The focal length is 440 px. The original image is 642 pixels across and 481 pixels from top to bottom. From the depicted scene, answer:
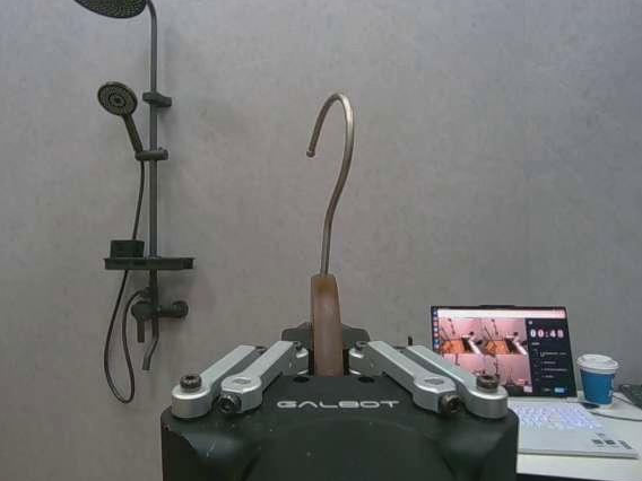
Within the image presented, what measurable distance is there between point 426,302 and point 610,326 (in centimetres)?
50.7

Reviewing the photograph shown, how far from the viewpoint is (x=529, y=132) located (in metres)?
1.305

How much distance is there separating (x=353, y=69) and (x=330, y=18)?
0.182m

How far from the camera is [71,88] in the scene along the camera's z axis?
1.546m

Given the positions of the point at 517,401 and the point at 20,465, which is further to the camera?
the point at 20,465

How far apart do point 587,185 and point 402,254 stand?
54.9cm

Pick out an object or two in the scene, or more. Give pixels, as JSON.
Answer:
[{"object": "wooden hanger", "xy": [327, 324]}]

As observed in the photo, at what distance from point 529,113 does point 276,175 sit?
0.775 metres

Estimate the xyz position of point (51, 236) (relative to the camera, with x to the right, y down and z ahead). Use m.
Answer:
(-0.977, -0.014, 1.561)

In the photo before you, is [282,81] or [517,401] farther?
[282,81]

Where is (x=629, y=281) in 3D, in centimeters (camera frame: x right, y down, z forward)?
(85.9, 11.5, 126.9)

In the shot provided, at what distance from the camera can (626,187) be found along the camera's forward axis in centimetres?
126.6

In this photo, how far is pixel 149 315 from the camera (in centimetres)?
140.1

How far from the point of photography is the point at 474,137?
1.329 metres

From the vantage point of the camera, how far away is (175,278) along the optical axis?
1.486 m

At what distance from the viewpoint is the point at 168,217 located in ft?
4.881

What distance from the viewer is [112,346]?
4.998 ft
